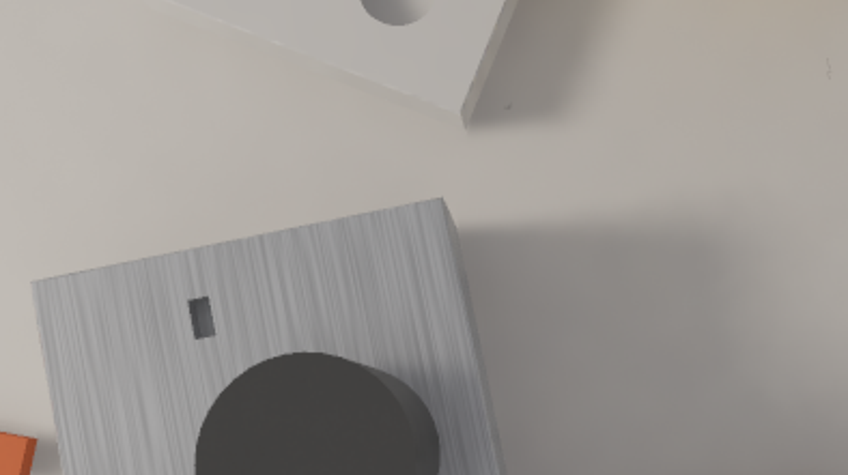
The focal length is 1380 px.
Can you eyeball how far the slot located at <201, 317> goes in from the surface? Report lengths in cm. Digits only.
0.6
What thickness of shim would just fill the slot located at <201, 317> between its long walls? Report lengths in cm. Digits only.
0.4
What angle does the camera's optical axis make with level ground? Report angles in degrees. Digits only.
81
